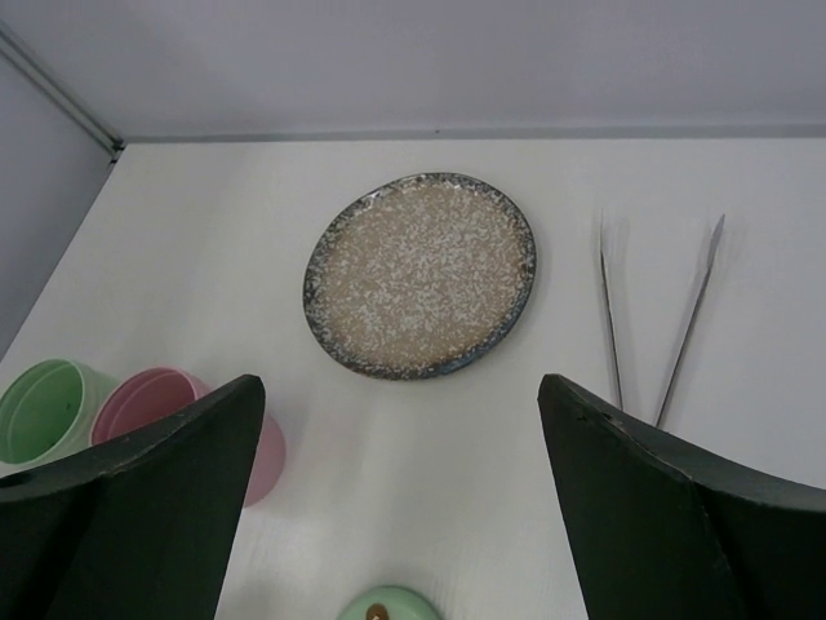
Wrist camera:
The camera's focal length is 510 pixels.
**Question:** Pick the speckled grey round plate located at (420, 274) as your reference: is the green cup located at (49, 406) to the left or to the right in the frame?
**Answer:** left

**Question:** The speckled grey round plate located at (420, 274) is the goal: which vertical direction on screen gets the green cup there?
**Answer:** up

**Question:** Quick one: the speckled grey round plate located at (420, 274) wider than 10 centimeters? Write 1 for yes and 0 for no.
**Answer:** 1

